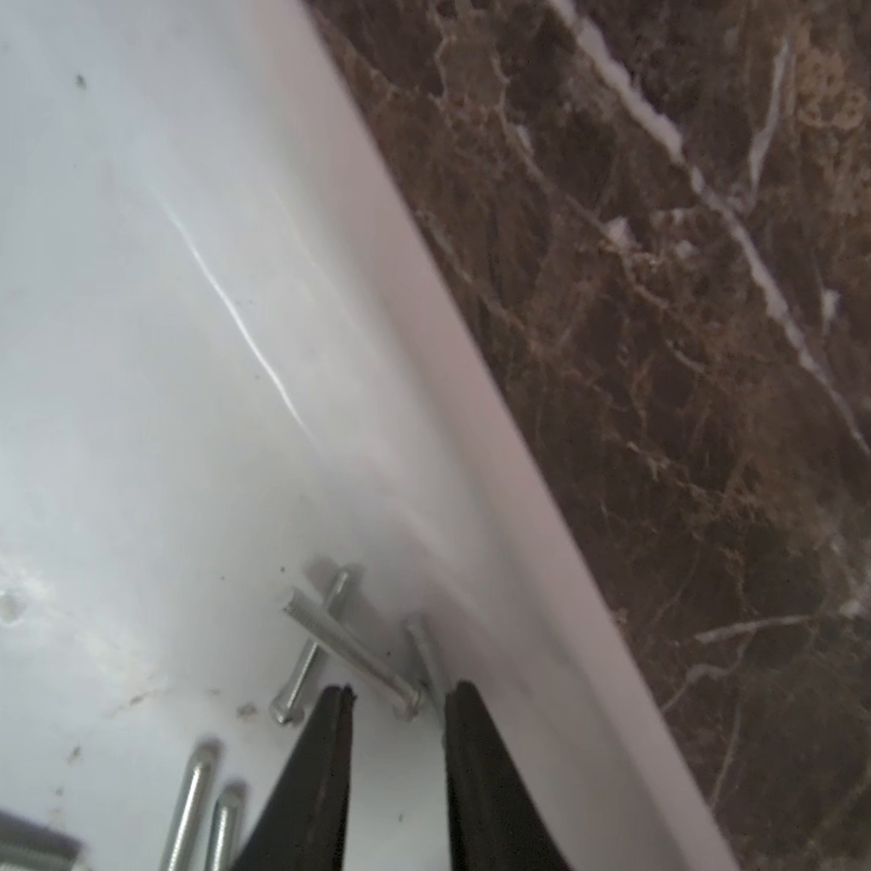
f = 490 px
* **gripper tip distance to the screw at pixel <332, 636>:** 0.9in
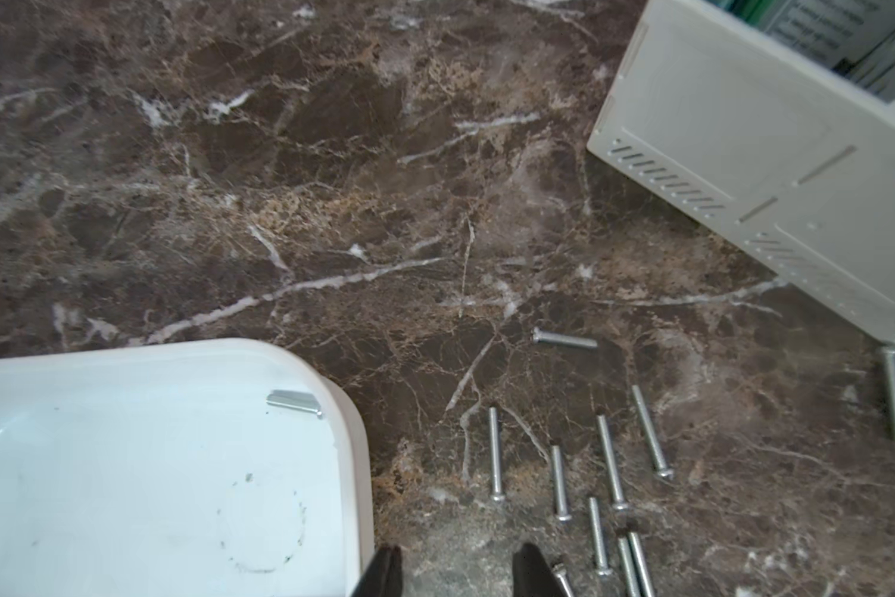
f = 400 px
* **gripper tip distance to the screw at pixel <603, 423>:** 5.2in
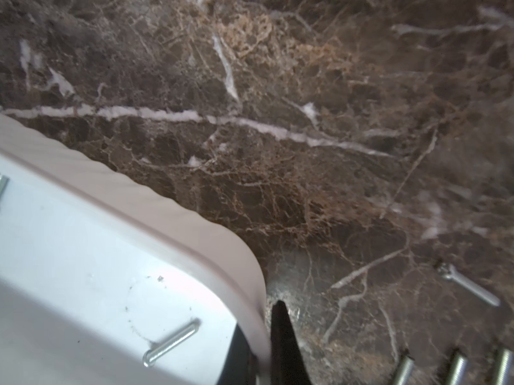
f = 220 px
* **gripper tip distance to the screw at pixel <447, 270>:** 4.0in
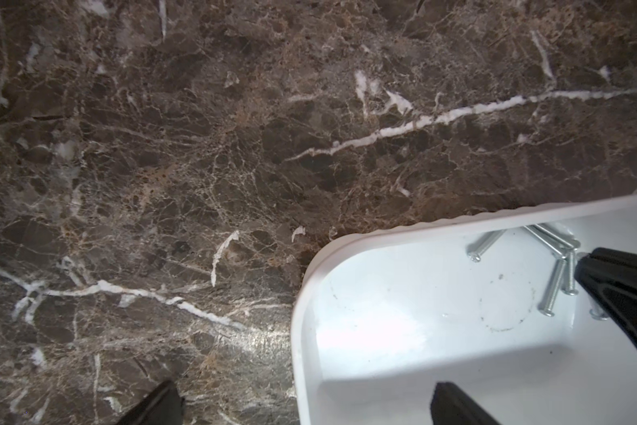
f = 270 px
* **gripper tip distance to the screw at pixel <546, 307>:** 9.2in
